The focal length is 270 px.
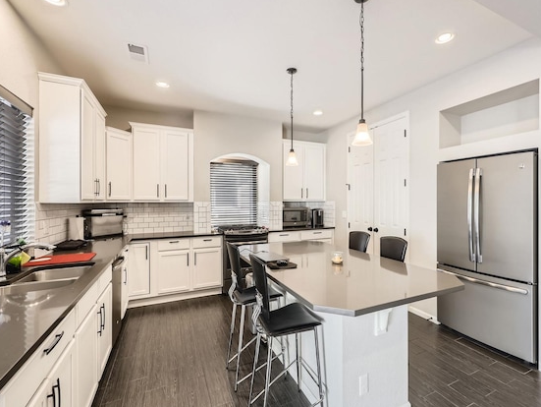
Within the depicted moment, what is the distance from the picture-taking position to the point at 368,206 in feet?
13.8

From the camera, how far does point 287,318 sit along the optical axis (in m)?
1.79

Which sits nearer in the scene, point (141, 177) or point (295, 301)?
point (295, 301)

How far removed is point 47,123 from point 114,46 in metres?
0.93

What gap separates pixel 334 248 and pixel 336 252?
47 centimetres

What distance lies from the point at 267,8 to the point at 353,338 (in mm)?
2387

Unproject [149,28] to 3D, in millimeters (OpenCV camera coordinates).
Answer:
(-1000, -1465, 2352)

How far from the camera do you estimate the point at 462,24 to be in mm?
2124

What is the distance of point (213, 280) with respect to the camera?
4.20 metres

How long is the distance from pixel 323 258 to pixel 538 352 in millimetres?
2014

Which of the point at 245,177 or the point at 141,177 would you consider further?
the point at 245,177

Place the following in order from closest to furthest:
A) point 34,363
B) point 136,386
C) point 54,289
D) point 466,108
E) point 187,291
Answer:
point 34,363, point 54,289, point 136,386, point 466,108, point 187,291

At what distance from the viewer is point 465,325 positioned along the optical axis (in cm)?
271

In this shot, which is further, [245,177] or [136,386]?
[245,177]

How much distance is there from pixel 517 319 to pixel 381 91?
288 cm

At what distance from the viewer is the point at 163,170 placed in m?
4.22

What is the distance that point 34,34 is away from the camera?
2469 mm

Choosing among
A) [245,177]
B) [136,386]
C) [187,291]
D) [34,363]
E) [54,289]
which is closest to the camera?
[34,363]

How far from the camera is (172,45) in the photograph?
2.60 meters

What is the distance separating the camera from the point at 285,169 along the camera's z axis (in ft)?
16.5

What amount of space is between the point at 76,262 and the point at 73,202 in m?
0.76

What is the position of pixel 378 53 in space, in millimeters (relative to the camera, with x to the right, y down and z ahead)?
(1062, -1459, 2607)

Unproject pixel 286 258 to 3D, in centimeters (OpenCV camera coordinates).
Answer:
(15, 48, 236)
